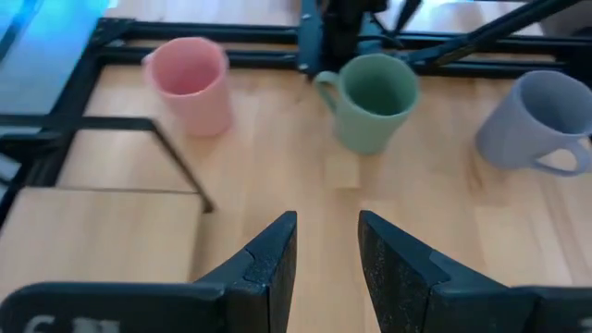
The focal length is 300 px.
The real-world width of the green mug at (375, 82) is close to 0.10 m.
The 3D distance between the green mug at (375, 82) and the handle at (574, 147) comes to 0.22 m.
